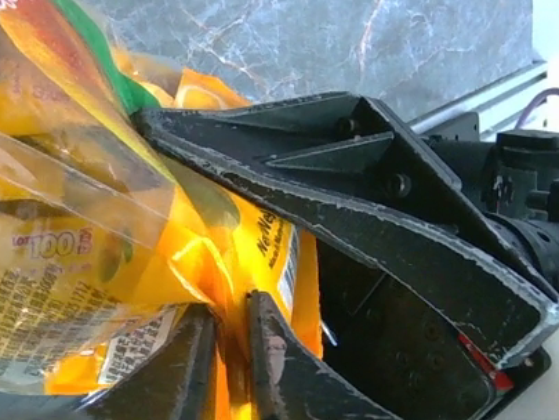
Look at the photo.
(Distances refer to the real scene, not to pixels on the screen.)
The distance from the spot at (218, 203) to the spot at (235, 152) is 2.2 centimetres.
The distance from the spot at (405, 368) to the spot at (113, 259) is 10.5 centimetres.
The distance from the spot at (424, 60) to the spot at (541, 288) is 40.3 centimetres.
